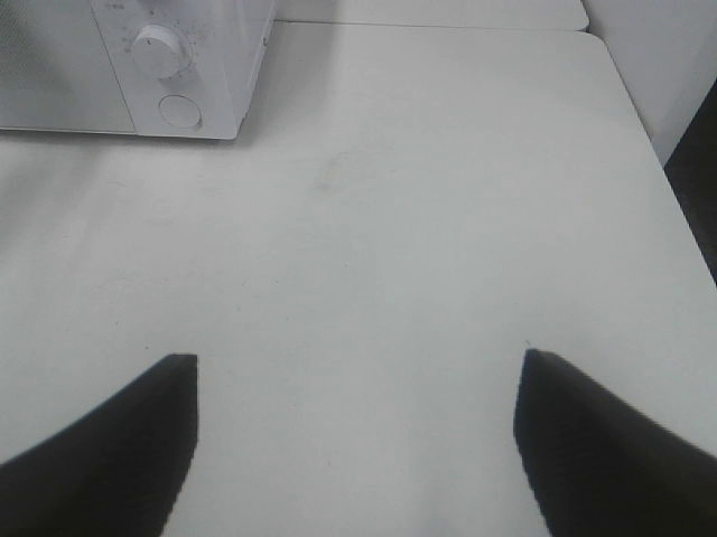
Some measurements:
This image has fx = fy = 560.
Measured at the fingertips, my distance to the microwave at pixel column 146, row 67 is 40.2 cm.
